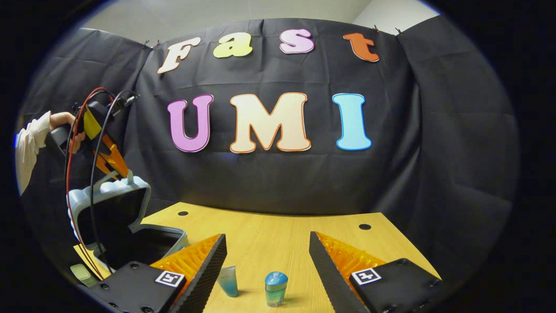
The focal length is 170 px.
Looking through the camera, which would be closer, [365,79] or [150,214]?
[365,79]

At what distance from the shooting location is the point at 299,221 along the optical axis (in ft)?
2.335

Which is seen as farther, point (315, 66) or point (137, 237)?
point (315, 66)

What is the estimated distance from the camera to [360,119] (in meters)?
0.730

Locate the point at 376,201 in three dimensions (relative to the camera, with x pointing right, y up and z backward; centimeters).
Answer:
(51.4, -25.8, -74.2)

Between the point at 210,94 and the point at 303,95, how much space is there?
18.39 inches

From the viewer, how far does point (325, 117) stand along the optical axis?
0.753 meters

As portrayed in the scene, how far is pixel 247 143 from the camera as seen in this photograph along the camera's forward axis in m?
0.767

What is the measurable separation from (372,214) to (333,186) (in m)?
0.294

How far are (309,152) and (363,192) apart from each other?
13.97 inches

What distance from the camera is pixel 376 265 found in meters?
0.072

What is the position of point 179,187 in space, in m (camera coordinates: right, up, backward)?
(-0.559, -0.196, -0.827)

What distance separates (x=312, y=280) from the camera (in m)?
0.342

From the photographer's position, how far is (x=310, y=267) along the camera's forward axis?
400mm

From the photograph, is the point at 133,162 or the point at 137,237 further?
the point at 133,162

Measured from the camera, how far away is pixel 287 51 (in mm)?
783

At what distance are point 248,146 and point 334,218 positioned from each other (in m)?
0.561

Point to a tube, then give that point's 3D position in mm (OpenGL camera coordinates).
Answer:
(228,280), at (-95, -278, -240)
